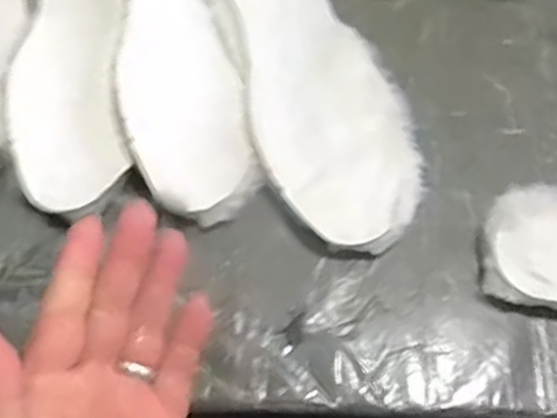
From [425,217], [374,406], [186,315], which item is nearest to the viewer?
[186,315]

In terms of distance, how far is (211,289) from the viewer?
1.496 feet

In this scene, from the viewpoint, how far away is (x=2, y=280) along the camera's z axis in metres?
0.46

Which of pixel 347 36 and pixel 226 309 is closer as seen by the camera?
pixel 226 309

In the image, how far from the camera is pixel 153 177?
467 mm

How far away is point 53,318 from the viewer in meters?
0.31

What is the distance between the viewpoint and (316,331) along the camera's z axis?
1.474ft

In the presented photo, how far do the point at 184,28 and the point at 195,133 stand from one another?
8.3 centimetres

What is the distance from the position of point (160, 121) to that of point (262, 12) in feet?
0.36

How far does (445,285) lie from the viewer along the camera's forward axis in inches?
18.25

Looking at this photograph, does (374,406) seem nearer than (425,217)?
Yes

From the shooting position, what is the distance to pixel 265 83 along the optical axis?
0.50m

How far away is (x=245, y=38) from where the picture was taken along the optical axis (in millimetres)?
512

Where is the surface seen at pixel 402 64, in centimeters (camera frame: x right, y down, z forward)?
(8.6, -10.1, 53.3)

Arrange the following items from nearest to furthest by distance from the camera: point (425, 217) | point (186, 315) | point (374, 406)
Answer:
point (186, 315)
point (374, 406)
point (425, 217)

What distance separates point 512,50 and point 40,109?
32.1 cm

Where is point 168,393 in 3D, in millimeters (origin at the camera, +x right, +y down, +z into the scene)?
(-46, 77, 328)

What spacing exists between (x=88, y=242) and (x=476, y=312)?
0.24 metres

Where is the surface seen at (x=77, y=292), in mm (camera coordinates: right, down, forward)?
(-81, 34, 315)

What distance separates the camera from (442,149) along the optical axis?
0.50m

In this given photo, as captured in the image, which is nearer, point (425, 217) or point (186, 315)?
point (186, 315)

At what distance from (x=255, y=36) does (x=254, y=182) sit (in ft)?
0.34

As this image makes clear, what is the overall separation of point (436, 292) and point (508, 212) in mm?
64
